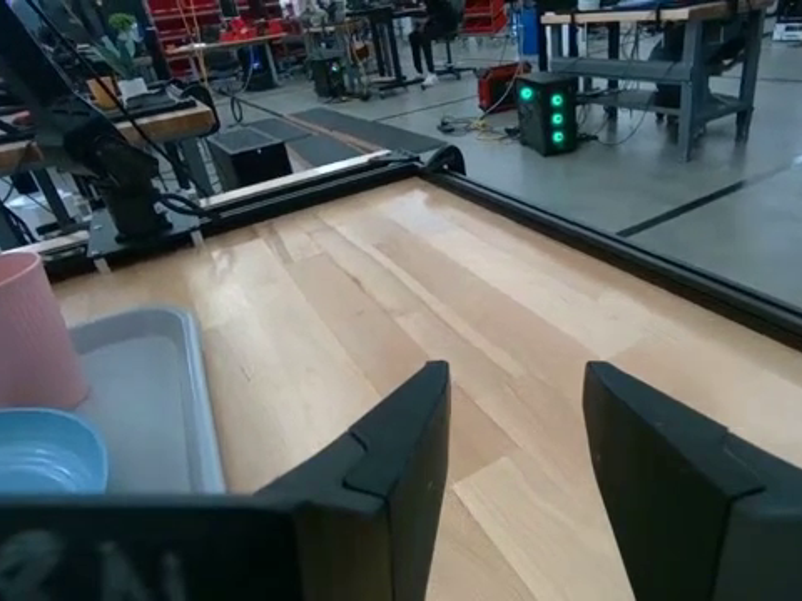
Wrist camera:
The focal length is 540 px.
Q: Suppose a robot drags the cup a little to the right. Relative to the image, is that toward the centre or away from the centre?
A: toward the centre
Q: Which side of the image, left or right, is farther from the plate near (x=19, y=451)?
A: right
